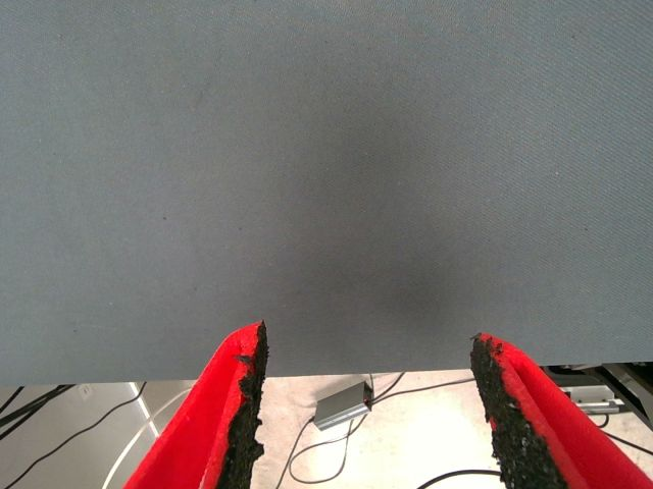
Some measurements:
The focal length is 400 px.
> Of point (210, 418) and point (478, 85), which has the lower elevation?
point (478, 85)
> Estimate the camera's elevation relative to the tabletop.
0.180 metres
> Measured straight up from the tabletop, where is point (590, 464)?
0.133 metres
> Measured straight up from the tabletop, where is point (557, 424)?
0.126 metres
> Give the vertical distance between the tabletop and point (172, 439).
0.138 metres
